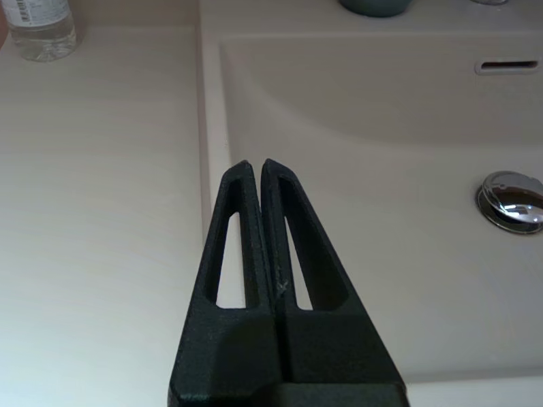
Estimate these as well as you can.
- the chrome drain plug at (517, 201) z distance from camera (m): 0.45
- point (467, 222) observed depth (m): 0.45
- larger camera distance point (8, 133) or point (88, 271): point (8, 133)
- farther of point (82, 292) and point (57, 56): point (57, 56)
